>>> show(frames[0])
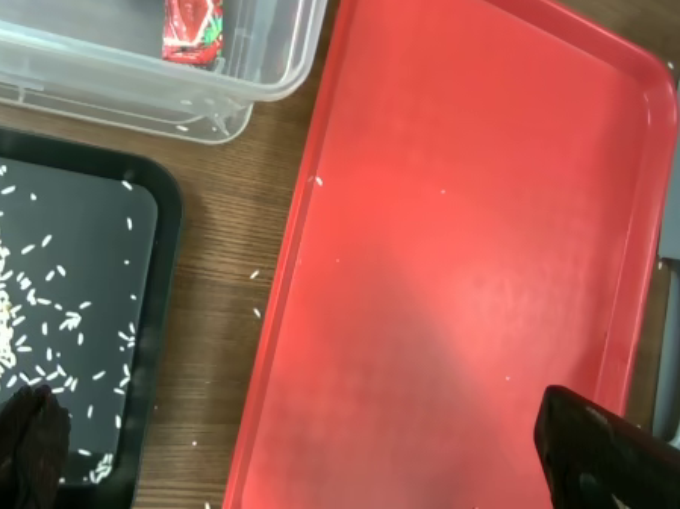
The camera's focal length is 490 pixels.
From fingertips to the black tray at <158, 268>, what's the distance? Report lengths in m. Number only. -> 0.190
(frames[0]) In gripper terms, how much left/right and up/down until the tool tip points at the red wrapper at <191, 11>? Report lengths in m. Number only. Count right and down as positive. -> (-0.058, -0.066)
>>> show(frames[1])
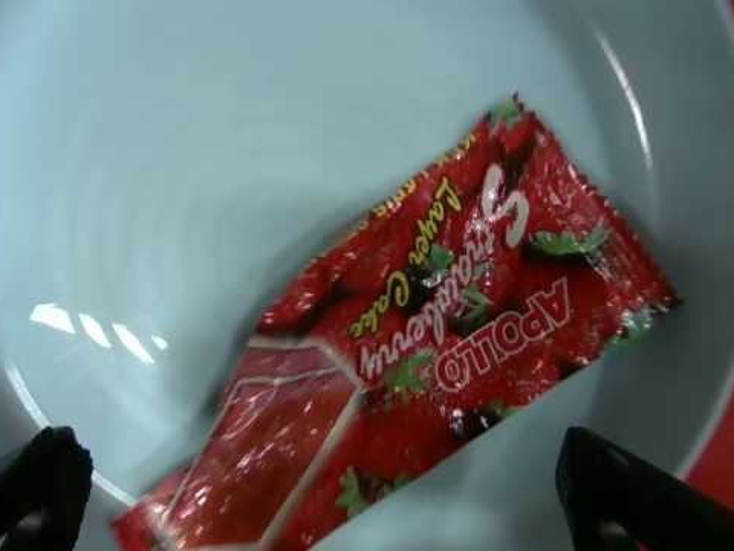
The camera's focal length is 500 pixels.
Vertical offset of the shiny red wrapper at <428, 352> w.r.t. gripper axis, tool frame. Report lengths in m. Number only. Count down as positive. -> -0.007
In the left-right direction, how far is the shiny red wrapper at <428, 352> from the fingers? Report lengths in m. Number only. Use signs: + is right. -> +0.025
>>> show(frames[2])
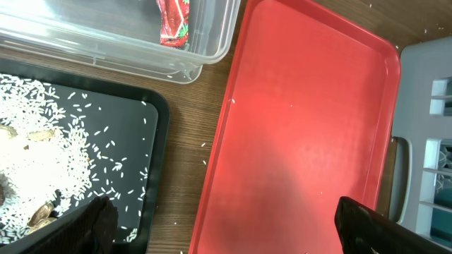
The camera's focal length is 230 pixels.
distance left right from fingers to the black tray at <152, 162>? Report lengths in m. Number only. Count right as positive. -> -0.085
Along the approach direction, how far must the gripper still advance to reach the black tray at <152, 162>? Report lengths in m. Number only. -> 0.152
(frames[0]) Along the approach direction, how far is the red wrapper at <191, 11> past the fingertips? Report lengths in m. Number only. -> 0.212
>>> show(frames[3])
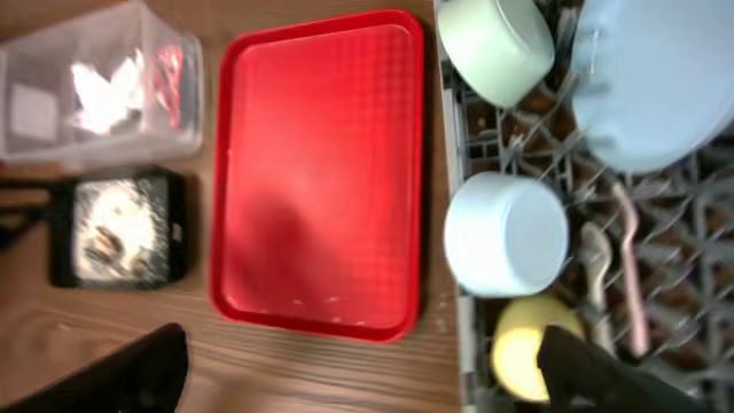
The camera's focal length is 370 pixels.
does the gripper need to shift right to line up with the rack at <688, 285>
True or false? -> True.
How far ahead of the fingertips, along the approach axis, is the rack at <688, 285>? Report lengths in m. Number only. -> 0.208
